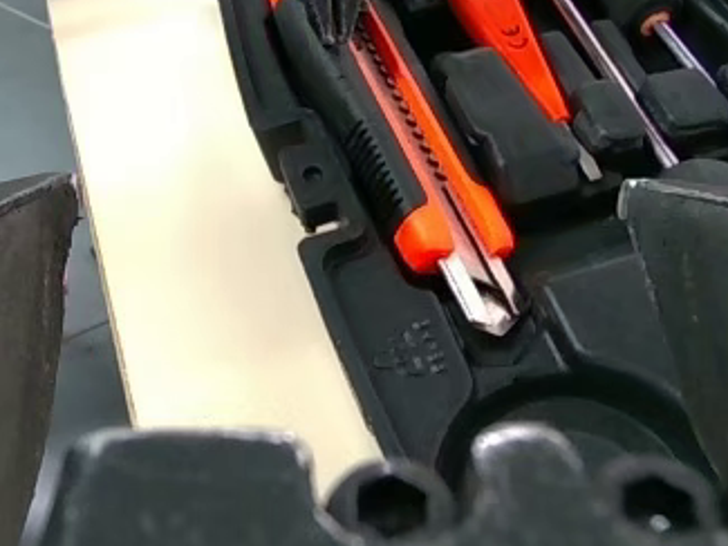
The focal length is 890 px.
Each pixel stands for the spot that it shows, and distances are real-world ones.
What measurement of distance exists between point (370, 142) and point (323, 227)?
2.4cm

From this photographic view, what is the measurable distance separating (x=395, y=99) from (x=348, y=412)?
8.3 centimetres

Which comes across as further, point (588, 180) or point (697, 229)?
point (588, 180)

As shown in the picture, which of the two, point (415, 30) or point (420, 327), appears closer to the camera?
point (420, 327)

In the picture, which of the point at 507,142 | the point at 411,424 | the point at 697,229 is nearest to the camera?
the point at 697,229

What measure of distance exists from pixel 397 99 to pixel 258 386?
8.3cm

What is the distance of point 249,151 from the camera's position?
0.249m

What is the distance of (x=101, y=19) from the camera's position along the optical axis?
0.914 feet

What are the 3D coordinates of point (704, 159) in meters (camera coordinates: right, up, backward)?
(0.080, 0.027, -0.214)

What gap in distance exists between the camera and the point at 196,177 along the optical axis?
24.4cm

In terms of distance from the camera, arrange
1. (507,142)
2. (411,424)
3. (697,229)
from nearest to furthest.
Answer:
(697,229)
(411,424)
(507,142)

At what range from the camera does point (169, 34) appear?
0.898 feet

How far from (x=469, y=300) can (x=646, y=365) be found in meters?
0.039

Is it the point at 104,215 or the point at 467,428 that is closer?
the point at 467,428

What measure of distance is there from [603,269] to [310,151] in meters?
0.074

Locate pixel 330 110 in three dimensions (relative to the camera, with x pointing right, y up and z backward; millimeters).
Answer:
(-9, 43, -230)

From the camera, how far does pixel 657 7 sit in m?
0.249

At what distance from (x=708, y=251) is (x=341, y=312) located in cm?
11.8

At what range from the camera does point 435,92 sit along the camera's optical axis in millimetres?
238

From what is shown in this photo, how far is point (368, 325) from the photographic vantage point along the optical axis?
19.9cm

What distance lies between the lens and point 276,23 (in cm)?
24.8

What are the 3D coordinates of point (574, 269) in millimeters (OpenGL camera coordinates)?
(48, 1, -210)

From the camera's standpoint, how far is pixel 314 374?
215mm
